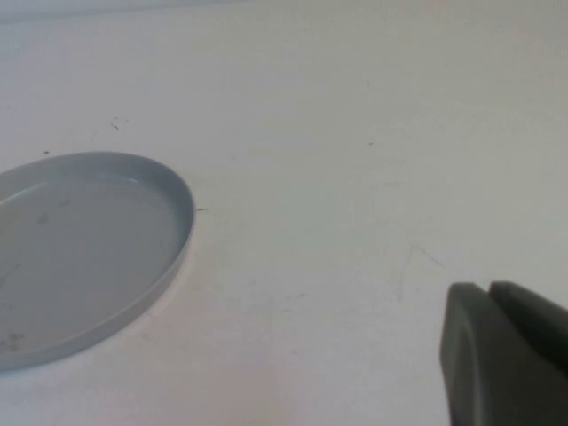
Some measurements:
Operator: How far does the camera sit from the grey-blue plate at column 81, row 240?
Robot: 33.8 cm.
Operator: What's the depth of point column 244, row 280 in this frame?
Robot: 30.8 cm.
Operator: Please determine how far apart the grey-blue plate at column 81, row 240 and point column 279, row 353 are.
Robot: 15.2 cm.
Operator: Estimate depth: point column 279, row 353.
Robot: 26.9 cm.
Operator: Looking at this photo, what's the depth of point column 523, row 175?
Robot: 37.3 cm.
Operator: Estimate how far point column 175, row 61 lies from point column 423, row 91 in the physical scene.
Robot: 25.0 cm.
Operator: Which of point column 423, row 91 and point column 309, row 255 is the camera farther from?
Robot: Point column 423, row 91.
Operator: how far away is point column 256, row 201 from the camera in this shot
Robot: 36.3 cm.
